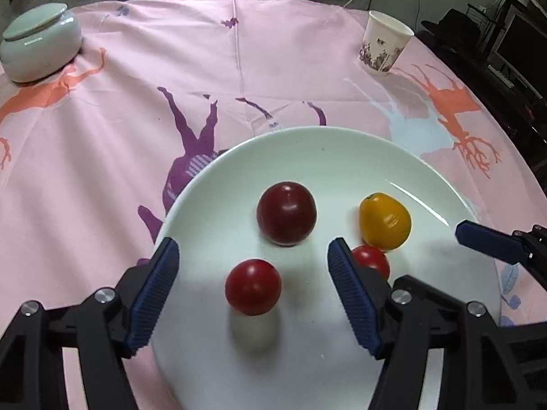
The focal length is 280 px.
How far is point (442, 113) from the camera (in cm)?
31.7
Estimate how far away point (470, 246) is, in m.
0.141
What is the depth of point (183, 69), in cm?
31.8
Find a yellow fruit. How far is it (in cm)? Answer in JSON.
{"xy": [384, 220], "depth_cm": 16.9}
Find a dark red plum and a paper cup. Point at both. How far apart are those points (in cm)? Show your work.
Dark red plum: at (286, 214), depth ≈ 16.5 cm
Paper cup: at (383, 42), depth ≈ 32.4 cm
Offset in the image plane ≈ 25.9 cm
Depth offset = 32.4 − 16.5 = 15.9 cm
Total distance = √(offset in the image plane² + depth offset²) = √(25.9² + 15.9²) = 30.4 cm
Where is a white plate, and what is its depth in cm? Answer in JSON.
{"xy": [343, 389], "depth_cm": 12.4}
